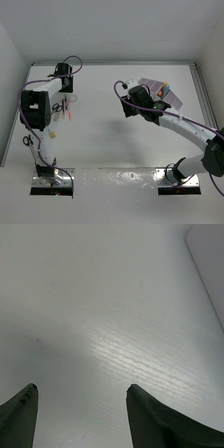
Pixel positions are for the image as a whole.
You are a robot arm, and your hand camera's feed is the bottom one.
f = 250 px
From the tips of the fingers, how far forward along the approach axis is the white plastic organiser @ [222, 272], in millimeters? 151 millimeters
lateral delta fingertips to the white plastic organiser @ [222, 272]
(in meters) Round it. Right: 0.15 meters
